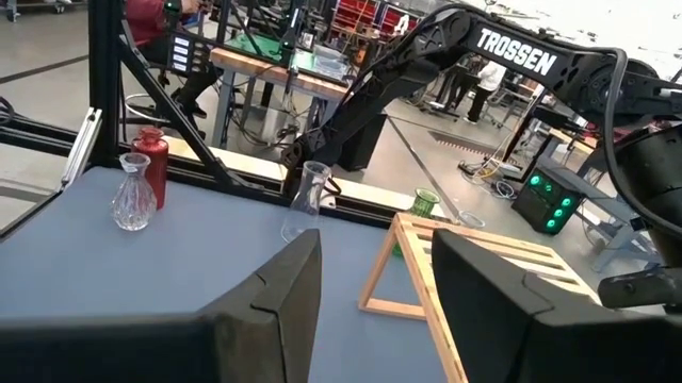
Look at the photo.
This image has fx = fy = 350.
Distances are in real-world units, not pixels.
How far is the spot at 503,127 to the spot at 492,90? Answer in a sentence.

They're about 0.690 m apart.

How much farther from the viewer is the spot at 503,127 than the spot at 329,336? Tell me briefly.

Estimated 4.511 m.

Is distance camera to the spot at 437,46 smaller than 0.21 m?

Nope

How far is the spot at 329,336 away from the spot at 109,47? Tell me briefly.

About 0.570 m.

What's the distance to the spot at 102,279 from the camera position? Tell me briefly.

Estimated at 0.430 m.

